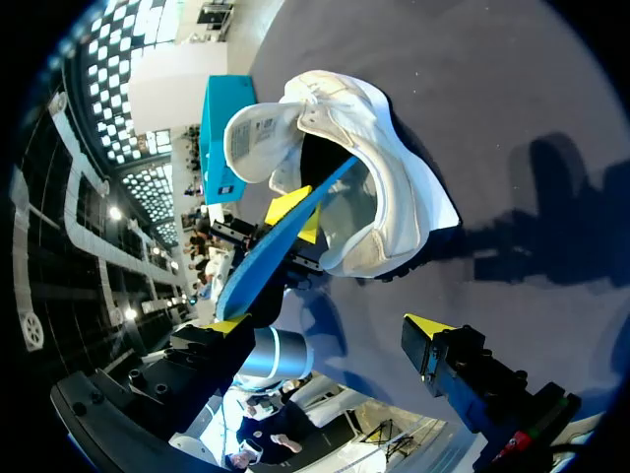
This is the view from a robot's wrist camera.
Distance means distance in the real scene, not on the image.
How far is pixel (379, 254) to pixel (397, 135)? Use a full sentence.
Measured in 3D, the distance from pixel (379, 254) to pixel (397, 135) is 5.5in.
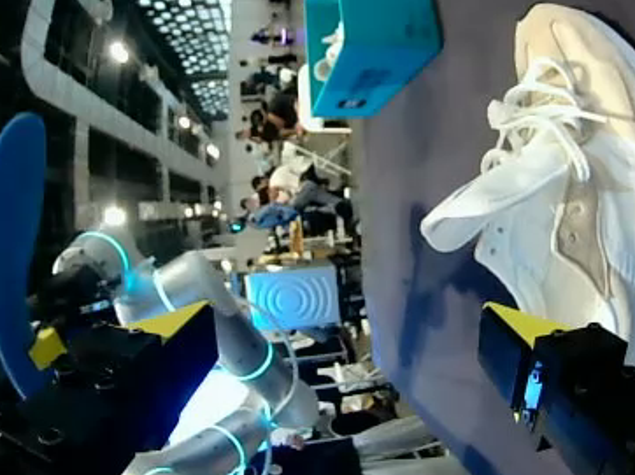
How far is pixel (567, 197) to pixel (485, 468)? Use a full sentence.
Measured in 3D, the distance from pixel (567, 197) to pixel (485, 468) is 18.4in.
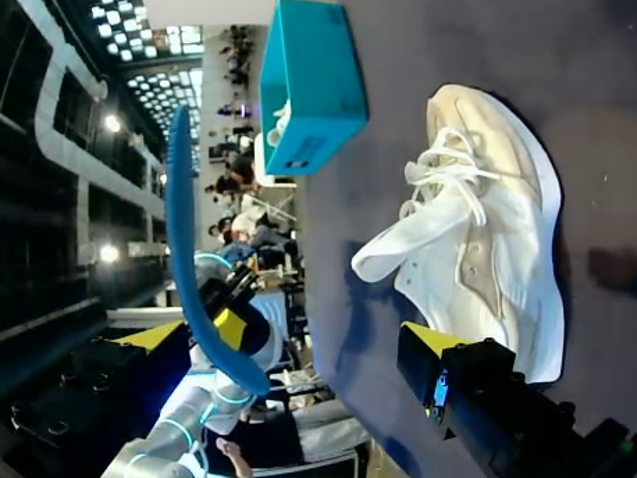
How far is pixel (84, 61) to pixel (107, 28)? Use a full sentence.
Measured in 3D, the distance from pixel (84, 61) to pixel (107, 28) is 38.5in.
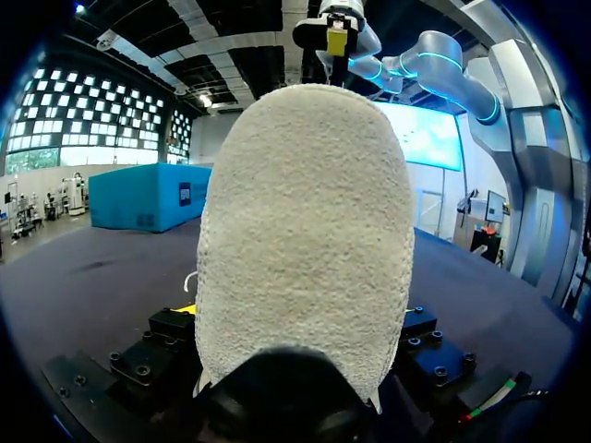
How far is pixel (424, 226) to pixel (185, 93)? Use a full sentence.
Measured in 3D, the distance from pixel (424, 226) to pixel (185, 93) is 277.2in.
